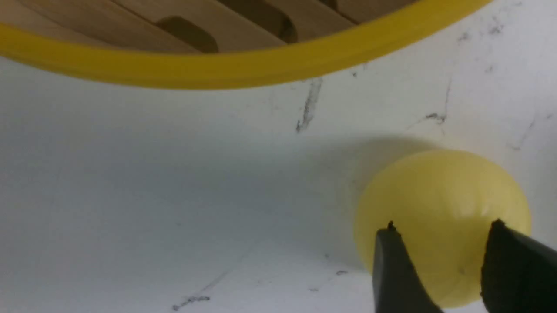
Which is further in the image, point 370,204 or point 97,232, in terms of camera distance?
point 97,232

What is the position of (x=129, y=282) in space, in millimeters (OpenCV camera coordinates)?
(-63, 48, 161)

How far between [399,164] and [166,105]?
8.4cm

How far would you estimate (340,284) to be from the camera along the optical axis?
0.519 feet

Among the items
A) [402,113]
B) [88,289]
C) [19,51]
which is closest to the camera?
[19,51]

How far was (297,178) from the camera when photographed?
0.15 m

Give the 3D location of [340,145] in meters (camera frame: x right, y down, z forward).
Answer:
(0.019, -0.007, 0.144)

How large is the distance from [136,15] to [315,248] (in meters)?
0.11

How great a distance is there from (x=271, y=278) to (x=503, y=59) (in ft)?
0.38

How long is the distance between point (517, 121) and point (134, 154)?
0.455 ft

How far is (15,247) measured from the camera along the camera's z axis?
0.517ft

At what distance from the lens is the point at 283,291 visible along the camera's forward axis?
16.0cm

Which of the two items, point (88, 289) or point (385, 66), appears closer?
point (385, 66)

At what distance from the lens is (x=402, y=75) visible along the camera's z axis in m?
0.14

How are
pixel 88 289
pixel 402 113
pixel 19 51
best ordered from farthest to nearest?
pixel 88 289
pixel 402 113
pixel 19 51

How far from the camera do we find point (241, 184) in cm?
14.9

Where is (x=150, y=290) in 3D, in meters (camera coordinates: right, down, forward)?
(-0.055, 0.052, 0.161)

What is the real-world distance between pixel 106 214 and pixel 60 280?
0.119ft

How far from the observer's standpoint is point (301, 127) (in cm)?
14.3

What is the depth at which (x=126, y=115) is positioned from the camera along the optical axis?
0.14 m

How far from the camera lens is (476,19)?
13.2 cm
